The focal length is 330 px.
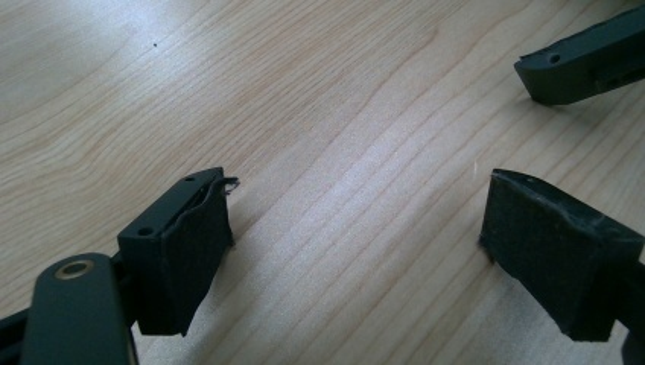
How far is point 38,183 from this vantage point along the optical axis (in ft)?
0.362

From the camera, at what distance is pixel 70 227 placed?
0.104 m

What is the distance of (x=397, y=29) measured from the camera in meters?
0.139

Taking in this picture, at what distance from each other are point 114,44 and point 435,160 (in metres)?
0.138

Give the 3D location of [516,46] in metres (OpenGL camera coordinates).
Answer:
(0.080, 0.056, -0.135)

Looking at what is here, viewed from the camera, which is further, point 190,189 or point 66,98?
point 66,98

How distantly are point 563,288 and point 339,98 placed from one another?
0.294ft

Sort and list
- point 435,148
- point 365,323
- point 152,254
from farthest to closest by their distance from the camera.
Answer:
point 435,148
point 365,323
point 152,254

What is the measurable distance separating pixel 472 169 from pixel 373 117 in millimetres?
38

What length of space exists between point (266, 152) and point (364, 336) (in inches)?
2.58

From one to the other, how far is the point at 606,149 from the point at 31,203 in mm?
195

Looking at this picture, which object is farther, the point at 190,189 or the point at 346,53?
the point at 346,53

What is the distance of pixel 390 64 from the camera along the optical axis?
0.131 m

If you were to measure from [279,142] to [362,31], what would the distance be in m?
0.064

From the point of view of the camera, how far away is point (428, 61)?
0.132 metres

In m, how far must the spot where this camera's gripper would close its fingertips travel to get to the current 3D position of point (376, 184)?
0.008

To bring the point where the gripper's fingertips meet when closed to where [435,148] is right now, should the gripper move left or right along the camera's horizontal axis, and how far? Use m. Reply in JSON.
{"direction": "right", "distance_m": 0.029}

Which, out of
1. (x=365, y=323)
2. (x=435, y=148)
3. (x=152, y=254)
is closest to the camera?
(x=152, y=254)

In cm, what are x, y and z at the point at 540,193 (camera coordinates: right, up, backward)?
(4.7, -0.2, -7.1)

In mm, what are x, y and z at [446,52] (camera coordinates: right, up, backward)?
(50, 53, -134)

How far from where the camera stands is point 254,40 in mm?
138

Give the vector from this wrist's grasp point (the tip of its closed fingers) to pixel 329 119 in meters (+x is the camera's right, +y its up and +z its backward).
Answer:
(-0.007, 0.025, -0.009)

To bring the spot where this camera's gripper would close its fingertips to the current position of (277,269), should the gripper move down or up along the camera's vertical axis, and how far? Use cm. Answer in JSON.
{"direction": "down", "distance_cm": 2.4}

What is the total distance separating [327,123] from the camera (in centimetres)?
11.9

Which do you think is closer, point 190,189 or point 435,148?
point 190,189

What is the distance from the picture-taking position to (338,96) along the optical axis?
12.5 cm

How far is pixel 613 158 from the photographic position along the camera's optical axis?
112mm
